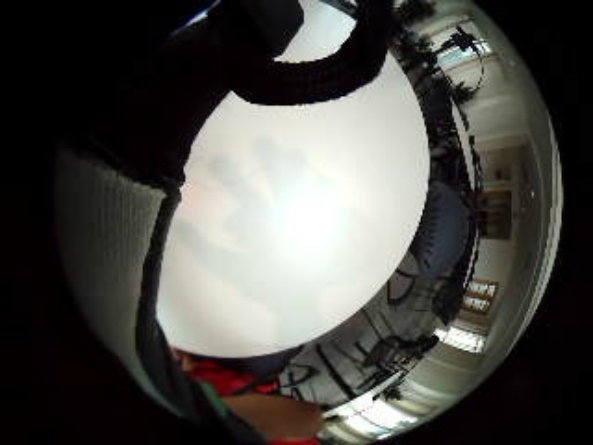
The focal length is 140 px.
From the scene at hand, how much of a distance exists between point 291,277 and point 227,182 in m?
0.145

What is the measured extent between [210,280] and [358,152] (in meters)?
0.283

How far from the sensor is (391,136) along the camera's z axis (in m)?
0.227

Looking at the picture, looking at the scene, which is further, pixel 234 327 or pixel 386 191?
pixel 386 191

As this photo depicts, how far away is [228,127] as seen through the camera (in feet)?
0.452

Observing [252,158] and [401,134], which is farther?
[401,134]

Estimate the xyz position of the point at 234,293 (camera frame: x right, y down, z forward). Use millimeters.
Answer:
(-86, 103, 154)

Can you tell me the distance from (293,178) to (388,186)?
0.182m

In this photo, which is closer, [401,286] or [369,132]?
[369,132]

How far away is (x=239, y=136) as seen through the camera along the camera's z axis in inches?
5.71

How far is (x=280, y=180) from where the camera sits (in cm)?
17.1

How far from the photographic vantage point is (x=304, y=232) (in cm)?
18.4

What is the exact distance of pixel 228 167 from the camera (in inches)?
5.81

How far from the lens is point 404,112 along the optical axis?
240 millimetres

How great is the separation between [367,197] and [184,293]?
0.310 m

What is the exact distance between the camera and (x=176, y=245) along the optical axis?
13.2 cm

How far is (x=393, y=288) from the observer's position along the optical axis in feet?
5.296

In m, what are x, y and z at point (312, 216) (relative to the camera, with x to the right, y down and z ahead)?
(0.015, 0.003, 0.187)

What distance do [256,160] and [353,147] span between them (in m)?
0.148

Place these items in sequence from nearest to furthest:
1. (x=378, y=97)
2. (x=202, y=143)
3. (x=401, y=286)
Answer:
(x=202, y=143), (x=378, y=97), (x=401, y=286)

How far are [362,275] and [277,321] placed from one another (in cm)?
15.8

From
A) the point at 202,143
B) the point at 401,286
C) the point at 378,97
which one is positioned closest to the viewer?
the point at 202,143

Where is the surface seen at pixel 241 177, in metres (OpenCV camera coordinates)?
(-0.070, -0.044, 0.155)
